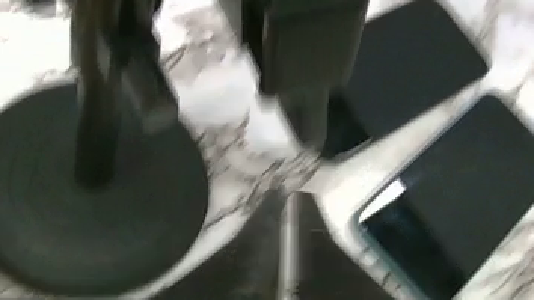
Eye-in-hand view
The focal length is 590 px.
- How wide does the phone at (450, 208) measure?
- 70 millimeters
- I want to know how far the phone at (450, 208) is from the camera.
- 346 millimeters
